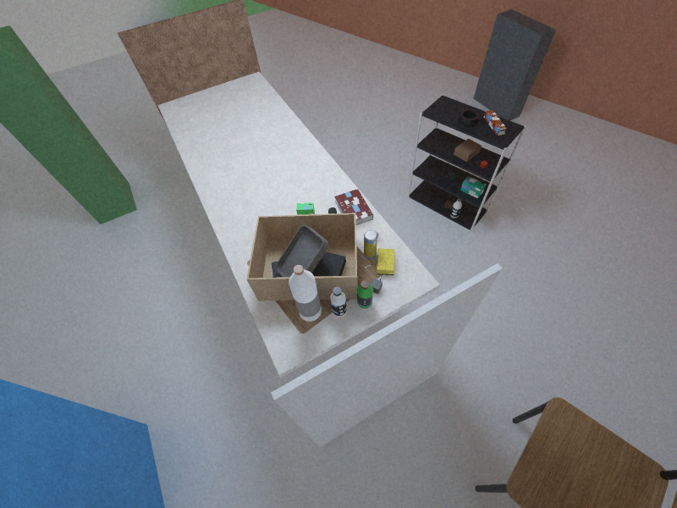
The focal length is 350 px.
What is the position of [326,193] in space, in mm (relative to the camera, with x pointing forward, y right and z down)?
(1707, -60, -298)

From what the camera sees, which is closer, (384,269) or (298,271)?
(298,271)

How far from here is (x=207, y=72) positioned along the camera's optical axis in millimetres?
2242

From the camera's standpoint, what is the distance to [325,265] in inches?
55.56

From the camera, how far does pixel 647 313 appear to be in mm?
2046

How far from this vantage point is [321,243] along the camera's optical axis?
4.445 feet

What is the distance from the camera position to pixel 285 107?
2141 mm

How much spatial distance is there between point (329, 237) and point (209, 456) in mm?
1280

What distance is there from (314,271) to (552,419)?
1097 millimetres

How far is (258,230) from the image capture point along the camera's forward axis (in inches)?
55.17

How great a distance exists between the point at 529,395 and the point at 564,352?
13.67 inches

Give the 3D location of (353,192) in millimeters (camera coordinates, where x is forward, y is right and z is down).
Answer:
(1652, 71, -292)

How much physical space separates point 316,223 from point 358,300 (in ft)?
1.213

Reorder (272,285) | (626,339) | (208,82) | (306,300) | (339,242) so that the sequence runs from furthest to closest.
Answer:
1. (208,82)
2. (626,339)
3. (339,242)
4. (272,285)
5. (306,300)

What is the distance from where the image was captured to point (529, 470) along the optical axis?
4.156 ft

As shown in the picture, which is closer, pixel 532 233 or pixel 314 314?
pixel 314 314

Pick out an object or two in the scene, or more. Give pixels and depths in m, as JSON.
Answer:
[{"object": "tray", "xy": [302, 251], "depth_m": 1.404}, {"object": "bottle", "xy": [365, 295], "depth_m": 1.262}]

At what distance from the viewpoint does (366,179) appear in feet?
9.208
